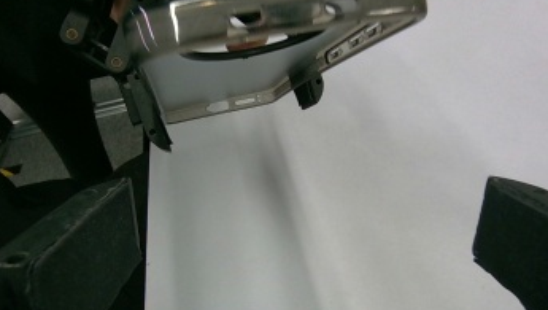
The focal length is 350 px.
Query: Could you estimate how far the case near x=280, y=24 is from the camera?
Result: 8.3 cm.
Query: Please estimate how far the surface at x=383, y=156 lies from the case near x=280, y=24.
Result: 20.2 cm.
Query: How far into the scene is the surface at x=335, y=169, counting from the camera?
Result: 26.2 cm.
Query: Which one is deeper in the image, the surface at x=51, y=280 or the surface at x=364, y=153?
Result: The surface at x=364, y=153.
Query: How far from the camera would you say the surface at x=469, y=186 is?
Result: 23.8 cm.
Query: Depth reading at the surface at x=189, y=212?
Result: 25.1 cm.
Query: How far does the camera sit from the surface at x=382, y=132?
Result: 28.1 cm.
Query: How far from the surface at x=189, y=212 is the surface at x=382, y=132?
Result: 16.3 cm.
